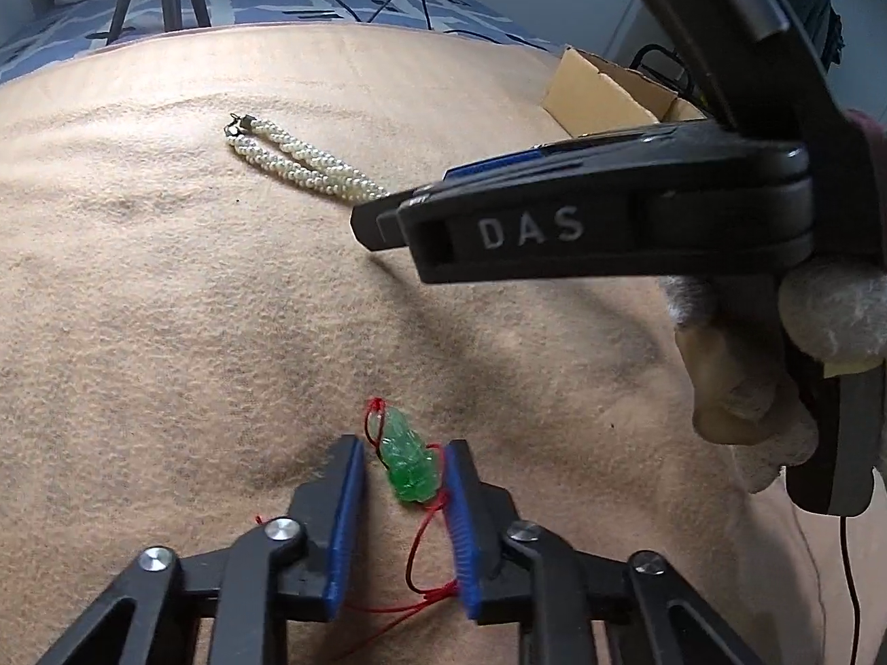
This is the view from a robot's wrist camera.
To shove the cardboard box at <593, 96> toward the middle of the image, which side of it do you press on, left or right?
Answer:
Right.
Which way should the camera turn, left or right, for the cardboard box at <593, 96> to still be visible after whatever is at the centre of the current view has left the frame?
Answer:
Right.
